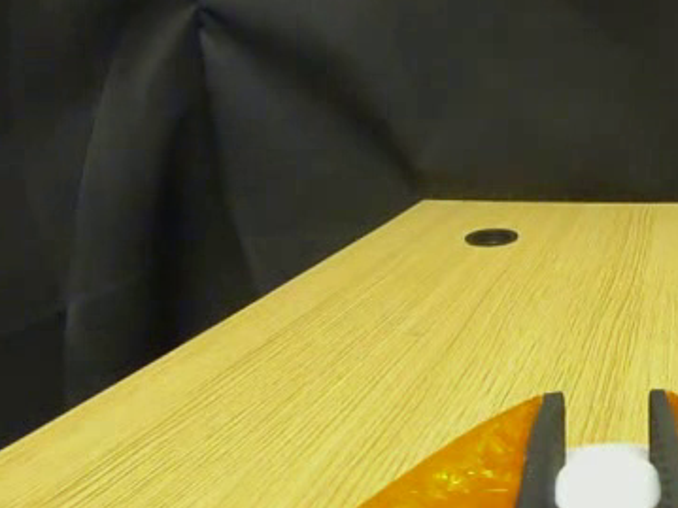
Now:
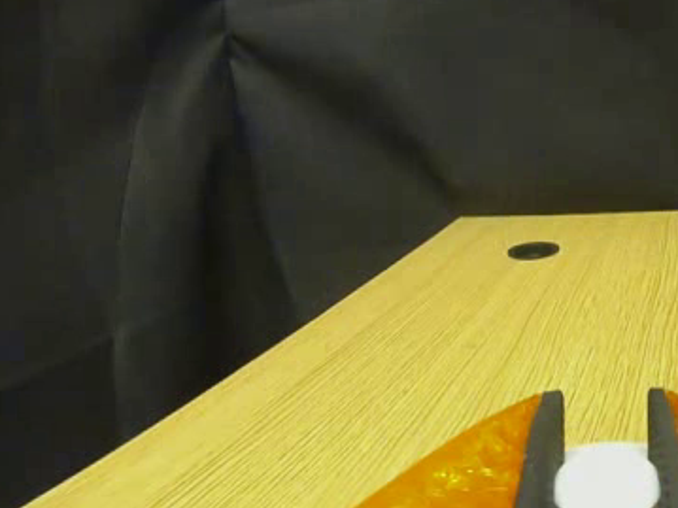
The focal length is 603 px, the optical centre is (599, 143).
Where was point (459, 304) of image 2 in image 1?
[409, 290]
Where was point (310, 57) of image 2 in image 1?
[279, 33]
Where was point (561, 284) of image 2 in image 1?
[515, 274]
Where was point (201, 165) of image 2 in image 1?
[164, 138]
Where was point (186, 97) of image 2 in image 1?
[153, 69]
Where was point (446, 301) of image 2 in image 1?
[394, 286]
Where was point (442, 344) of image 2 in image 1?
[383, 331]
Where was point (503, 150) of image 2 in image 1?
[467, 134]
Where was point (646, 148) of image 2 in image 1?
[612, 138]
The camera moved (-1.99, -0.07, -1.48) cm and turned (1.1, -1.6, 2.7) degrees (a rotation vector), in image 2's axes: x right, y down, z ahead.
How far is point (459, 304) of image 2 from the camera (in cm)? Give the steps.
Same point in image 1: (409, 290)
Lens distortion: too large to triangulate
Depth by eye ≈ 46.5 cm
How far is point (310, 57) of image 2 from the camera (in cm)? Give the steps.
Same point in image 1: (279, 33)
Lens distortion: too large to triangulate
Depth by eye ≈ 67.6 cm
